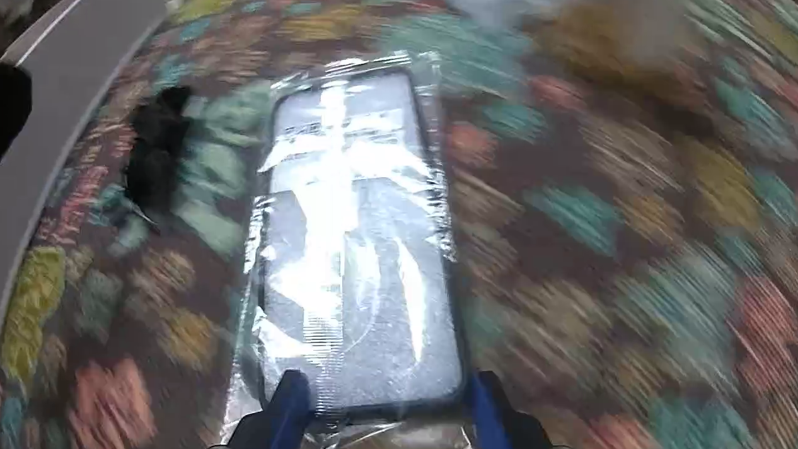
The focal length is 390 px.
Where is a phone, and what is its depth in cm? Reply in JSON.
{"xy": [354, 271], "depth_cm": 13.7}
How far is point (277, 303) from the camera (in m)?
0.14
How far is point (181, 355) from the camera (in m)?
0.14
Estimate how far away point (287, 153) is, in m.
0.17
